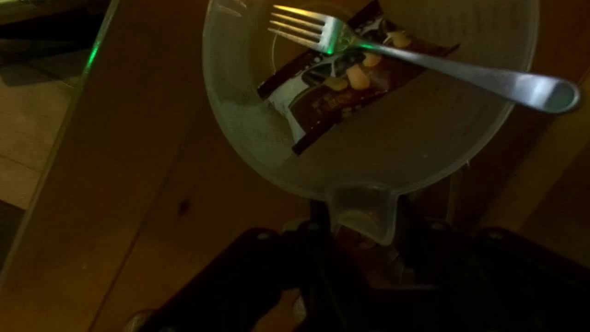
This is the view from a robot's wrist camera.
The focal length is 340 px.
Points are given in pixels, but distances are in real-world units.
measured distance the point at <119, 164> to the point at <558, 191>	0.41 m
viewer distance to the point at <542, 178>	0.34 m
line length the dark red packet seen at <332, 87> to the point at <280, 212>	0.16 m
